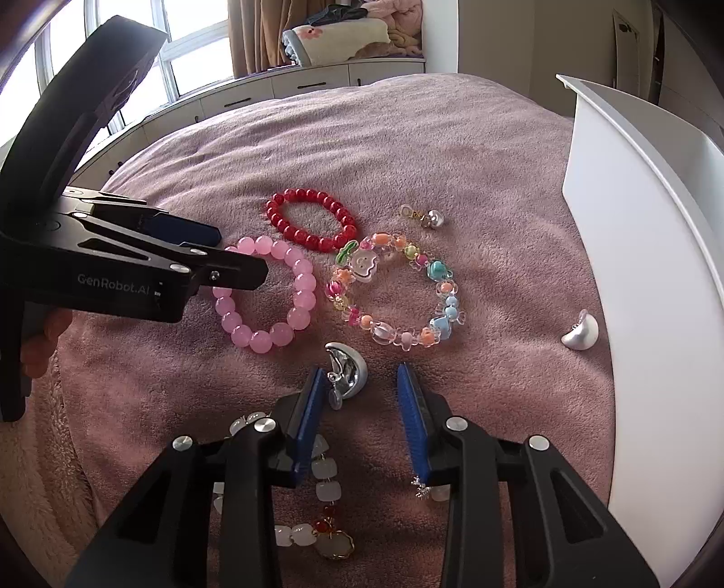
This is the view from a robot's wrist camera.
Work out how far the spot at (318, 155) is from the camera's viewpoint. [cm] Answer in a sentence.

The range from the camera to the spot at (318, 155) is 23.8 cm.

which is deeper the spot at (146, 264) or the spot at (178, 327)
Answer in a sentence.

Depth comparison of the spot at (146, 264) and the spot at (178, 327): the farther is the spot at (178, 327).

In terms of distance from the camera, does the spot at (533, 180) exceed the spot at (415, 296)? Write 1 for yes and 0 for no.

1

